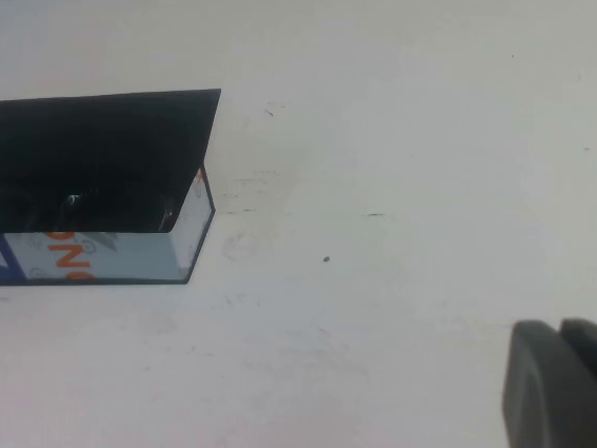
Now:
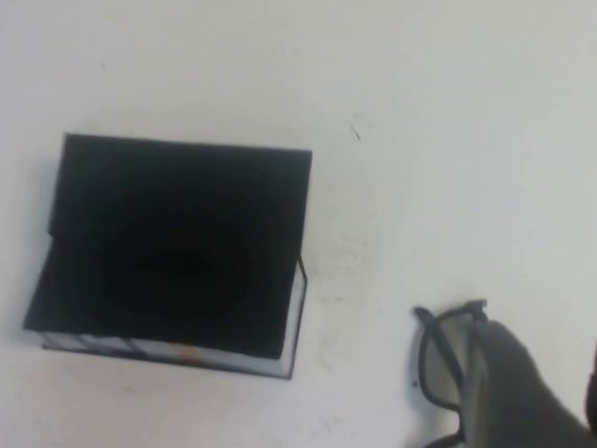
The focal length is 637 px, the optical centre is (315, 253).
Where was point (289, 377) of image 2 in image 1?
[188, 279]
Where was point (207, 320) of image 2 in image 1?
[97, 207]
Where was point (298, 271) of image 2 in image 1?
[202, 182]
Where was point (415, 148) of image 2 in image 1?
[320, 117]
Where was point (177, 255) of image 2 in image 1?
[73, 162]
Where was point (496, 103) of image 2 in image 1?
[391, 85]
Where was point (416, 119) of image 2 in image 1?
[320, 100]
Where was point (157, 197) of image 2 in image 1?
[60, 125]
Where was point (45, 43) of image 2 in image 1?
out of view
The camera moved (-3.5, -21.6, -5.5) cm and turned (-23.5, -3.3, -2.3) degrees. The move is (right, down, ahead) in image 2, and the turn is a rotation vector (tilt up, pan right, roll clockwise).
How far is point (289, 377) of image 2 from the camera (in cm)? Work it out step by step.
In image 1: (188, 279)
Lens distortion: small
With the camera's turn undone = (188, 279) rotated by (23.5, 3.3, 2.3) degrees = (223, 3)
Parallax in y = 3 − 377 = -374 px
Pixels from centre = 3 − 253 = -250 px
Depth = (focal length × move down − pixels from centre × move ahead) ÷ parallax = (637 × (-21.6) − (-250) × (-5.5)) ÷ (-374) = (-13759.2 − 1375) ÷ (-374) = -15134.2 ÷ (-374) = 40.5 cm
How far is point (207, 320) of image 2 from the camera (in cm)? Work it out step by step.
In image 1: (97, 207)
Lens distortion: small
With the camera's turn undone = (97, 207) rotated by (23.5, 3.3, 2.3) degrees = (121, -86)
Parallax in y = -86 − 320 = -406 px
Pixels from centre = -86 − 253 = -339 px
Depth = (focal length × move down − pixels from centre × move ahead) ÷ parallax = (637 × (-21.6) − (-339) × (-5.5)) ÷ (-406) = (-13759.2 − 1864.5) ÷ (-406) = -15623.7 ÷ (-406) = 38.5 cm
